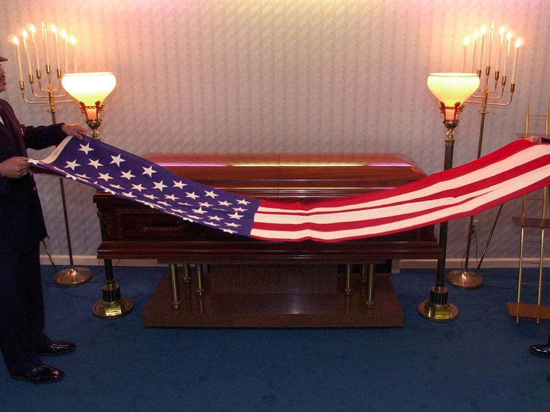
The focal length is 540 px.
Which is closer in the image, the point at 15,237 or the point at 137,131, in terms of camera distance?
the point at 15,237

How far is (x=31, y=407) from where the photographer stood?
256 cm

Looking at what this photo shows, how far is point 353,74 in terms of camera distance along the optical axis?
3735 mm

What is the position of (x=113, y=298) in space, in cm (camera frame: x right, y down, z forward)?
(-102, 59, 346)

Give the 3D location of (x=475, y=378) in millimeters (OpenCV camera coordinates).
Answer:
(1023, 883, 2690)

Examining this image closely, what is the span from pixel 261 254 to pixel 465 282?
171 centimetres

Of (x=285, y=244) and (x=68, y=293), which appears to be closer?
(x=285, y=244)

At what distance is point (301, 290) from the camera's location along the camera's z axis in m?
3.36

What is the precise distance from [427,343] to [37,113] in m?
3.06

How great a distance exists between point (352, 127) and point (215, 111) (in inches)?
38.9

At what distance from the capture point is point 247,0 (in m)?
3.62

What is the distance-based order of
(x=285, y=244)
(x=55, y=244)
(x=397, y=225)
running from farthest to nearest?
(x=55, y=244), (x=285, y=244), (x=397, y=225)

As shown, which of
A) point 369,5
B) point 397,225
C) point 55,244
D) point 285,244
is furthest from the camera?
point 55,244

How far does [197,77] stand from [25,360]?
2089 millimetres

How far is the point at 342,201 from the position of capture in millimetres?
2798

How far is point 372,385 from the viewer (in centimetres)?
266

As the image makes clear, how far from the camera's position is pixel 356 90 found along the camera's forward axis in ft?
12.4

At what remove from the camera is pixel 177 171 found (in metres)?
2.99

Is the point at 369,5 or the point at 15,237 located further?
the point at 369,5

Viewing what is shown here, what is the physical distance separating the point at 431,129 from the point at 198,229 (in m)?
1.94

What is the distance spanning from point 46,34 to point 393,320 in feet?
9.76

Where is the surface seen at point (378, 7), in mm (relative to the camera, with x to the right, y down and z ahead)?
(699, -1345, 3604)

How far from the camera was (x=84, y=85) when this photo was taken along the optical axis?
10.4 ft
